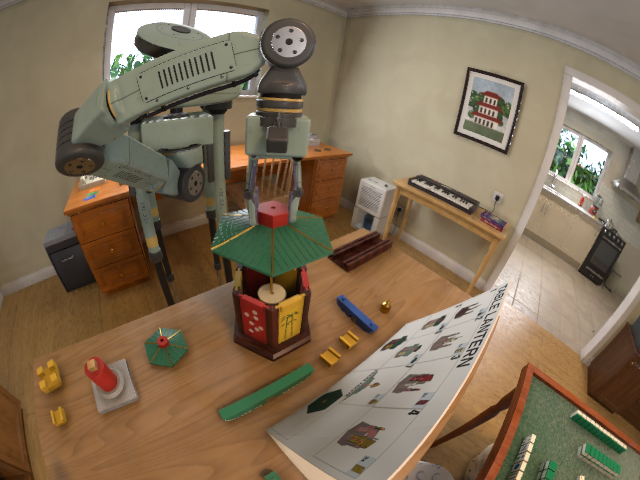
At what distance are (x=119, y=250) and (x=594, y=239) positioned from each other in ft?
18.720

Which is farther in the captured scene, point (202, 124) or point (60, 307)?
point (60, 307)

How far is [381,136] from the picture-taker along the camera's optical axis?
7.746ft

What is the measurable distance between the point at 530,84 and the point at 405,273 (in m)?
1.874

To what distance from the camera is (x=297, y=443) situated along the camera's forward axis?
9.94 inches

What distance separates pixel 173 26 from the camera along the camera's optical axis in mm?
410

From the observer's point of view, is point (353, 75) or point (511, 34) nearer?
point (511, 34)

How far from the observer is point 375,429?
0.210 m

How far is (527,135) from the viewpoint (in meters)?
1.332

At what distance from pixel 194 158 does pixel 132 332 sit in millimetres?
456

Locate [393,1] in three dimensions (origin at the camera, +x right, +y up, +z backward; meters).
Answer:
(0.682, 2.212, -1.498)

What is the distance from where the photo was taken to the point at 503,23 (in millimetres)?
1049

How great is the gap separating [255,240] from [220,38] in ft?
0.930

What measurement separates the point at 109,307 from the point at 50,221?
3.092 ft

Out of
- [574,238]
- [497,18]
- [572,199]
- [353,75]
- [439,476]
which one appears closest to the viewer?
[439,476]

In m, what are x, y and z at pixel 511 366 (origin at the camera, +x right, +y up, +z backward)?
(1.389, -0.918, -1.278)

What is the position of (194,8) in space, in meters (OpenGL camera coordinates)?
(-1.024, 1.889, -1.229)

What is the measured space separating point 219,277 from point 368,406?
1.201 m

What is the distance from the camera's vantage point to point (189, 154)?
1.774 feet

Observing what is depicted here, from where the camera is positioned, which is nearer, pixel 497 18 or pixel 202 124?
pixel 202 124

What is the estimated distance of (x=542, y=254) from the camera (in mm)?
2823

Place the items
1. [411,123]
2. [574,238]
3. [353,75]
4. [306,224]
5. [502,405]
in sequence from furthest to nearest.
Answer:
[574,238], [353,75], [411,123], [502,405], [306,224]

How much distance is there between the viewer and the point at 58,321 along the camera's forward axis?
39.99 inches
